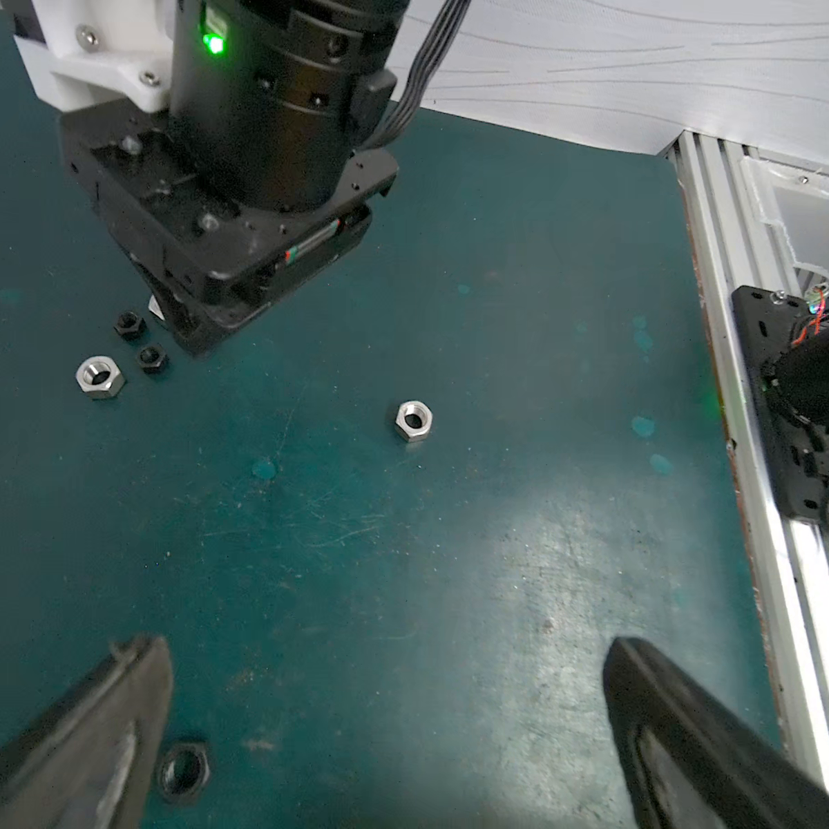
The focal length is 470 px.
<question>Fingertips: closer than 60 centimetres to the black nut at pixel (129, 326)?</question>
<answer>yep</answer>
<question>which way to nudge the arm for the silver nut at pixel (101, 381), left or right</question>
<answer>left</answer>
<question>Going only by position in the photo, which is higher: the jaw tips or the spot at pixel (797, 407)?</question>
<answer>the spot at pixel (797, 407)</answer>
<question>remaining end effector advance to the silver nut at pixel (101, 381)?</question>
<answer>about 0.215 metres</answer>
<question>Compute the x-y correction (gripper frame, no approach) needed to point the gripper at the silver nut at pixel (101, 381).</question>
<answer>left: 0.187 metres; down: 0.039 metres</answer>
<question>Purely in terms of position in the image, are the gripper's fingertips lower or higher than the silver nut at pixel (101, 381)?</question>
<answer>lower</answer>
